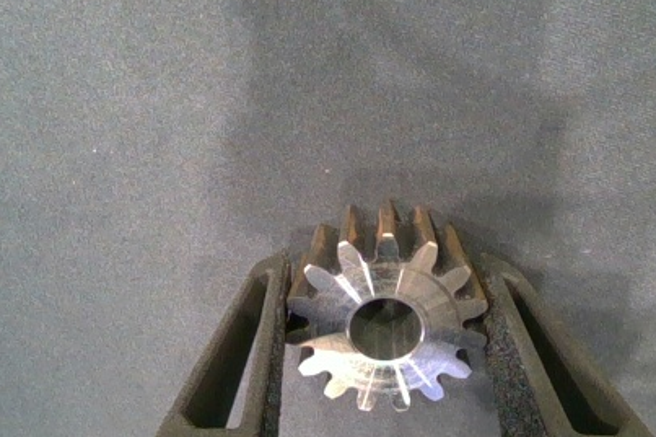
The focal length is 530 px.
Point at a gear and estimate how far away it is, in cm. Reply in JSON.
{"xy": [386, 336], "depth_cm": 11.4}
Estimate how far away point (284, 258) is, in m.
0.121
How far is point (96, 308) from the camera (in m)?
0.140
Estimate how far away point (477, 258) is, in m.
0.126
